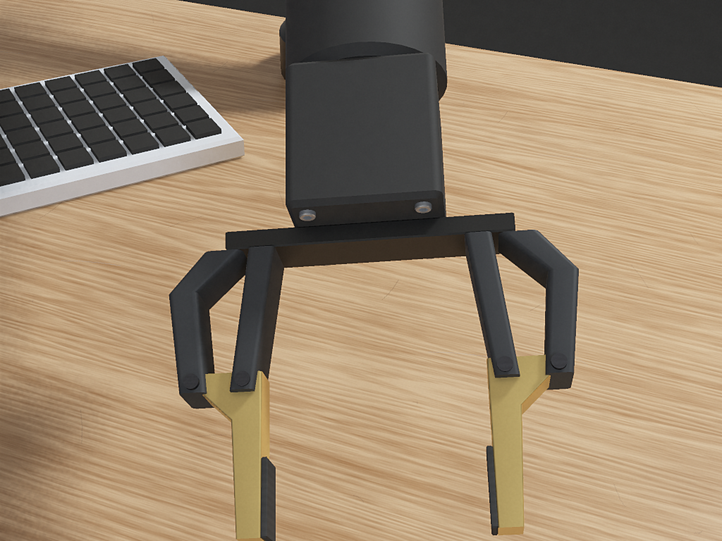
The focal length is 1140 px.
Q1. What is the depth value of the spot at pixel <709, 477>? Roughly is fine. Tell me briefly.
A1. I'd say 452 mm.

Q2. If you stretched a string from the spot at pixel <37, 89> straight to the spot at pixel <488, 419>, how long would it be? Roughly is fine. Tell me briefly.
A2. About 378 mm.

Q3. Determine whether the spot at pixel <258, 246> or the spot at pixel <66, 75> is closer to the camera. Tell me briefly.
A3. Pretty sure it's the spot at pixel <258, 246>.

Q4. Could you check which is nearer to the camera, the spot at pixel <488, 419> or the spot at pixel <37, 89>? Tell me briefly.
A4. Closer: the spot at pixel <488, 419>

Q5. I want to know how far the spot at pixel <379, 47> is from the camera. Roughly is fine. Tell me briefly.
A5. Around 345 mm.

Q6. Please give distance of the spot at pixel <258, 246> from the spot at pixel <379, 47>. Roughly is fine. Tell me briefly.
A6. I'd say 71 mm.

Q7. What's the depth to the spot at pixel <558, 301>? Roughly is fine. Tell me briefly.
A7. Approximately 325 mm.

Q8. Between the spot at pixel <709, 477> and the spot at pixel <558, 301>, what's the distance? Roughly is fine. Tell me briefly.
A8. Just about 168 mm.

